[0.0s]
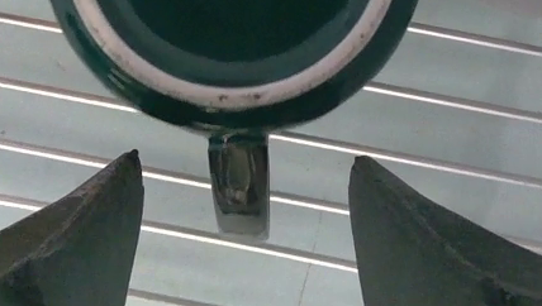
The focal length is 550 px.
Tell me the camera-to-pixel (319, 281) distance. 259 millimeters
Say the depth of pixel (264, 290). 260 millimeters
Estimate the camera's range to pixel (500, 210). 252 millimeters
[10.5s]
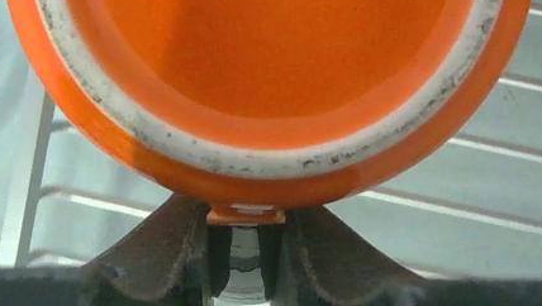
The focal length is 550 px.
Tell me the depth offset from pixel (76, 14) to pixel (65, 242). 160 millimeters
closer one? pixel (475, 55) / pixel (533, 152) Pixel (475, 55)
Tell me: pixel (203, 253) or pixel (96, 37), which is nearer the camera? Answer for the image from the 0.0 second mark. Pixel (96, 37)
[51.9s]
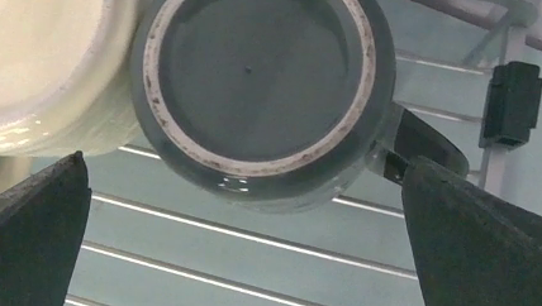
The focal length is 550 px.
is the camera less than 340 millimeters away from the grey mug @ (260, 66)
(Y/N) Y
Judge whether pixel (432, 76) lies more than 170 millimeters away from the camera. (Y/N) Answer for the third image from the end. Y
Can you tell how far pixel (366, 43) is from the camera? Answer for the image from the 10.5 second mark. 87 millimeters
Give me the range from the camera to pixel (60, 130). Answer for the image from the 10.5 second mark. 231 millimeters
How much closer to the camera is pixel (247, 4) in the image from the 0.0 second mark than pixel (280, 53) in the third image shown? 50 millimeters
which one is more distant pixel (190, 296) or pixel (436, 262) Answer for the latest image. Pixel (190, 296)
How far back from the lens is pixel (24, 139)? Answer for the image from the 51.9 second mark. 174 millimeters
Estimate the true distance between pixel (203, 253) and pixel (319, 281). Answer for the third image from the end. 55 millimeters
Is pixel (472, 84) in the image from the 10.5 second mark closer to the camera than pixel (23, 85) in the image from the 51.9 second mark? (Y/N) Y
